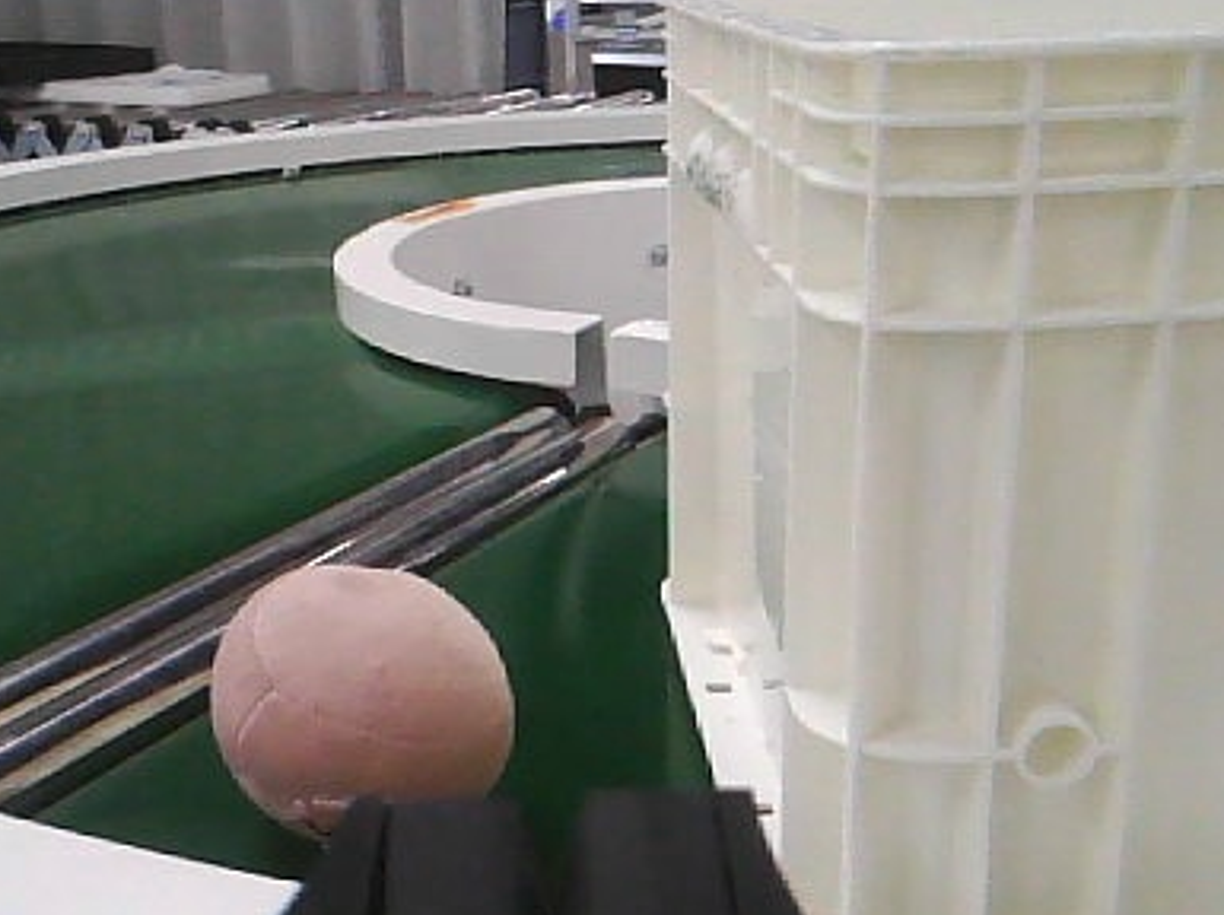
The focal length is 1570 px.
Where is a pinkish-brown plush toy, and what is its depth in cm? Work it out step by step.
Position in the image: (354, 678)
Opposite edges: (213, 726), (497, 654)
Apparent size = √((497 - 213)² + (726 - 654)²) = 293 px
Physical size ≈ 7.4 cm
Depth = focal length · physical size / apparent size = 1570 · 7.4 / 293 = 39.7 cm
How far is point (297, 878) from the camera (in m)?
0.43
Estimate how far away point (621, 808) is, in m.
0.11
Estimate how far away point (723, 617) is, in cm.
54.0
